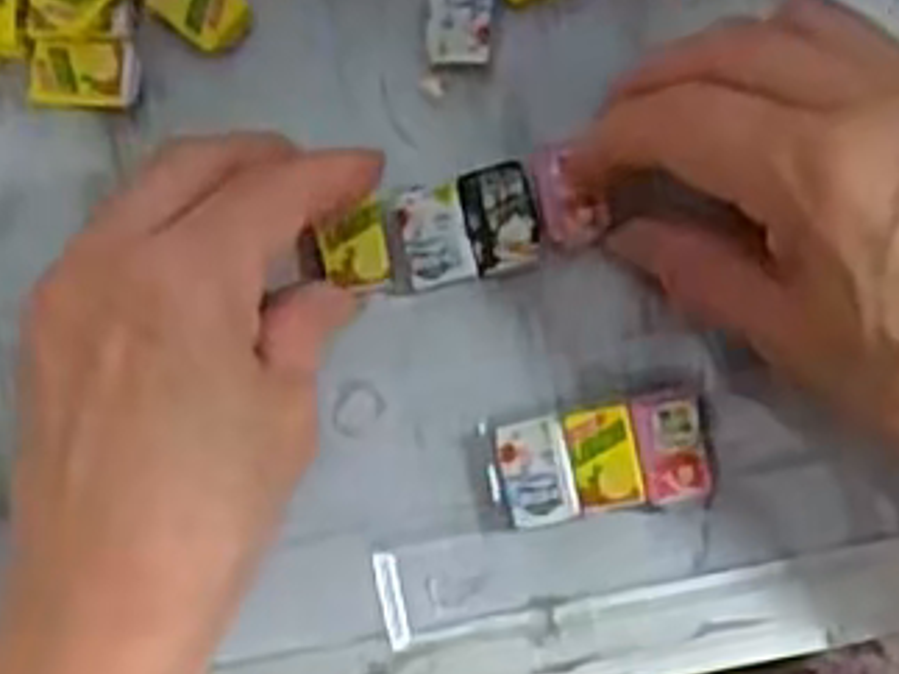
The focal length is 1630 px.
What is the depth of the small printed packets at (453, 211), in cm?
41.3
